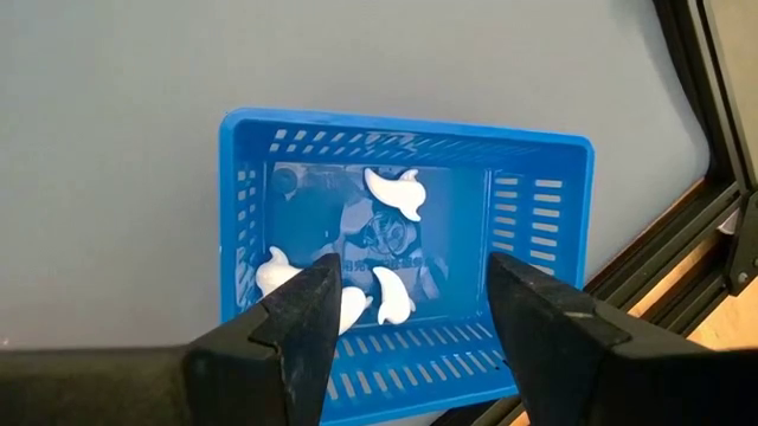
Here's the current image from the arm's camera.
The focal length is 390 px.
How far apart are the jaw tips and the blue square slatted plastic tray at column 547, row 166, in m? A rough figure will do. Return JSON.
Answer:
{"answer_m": 0.11}
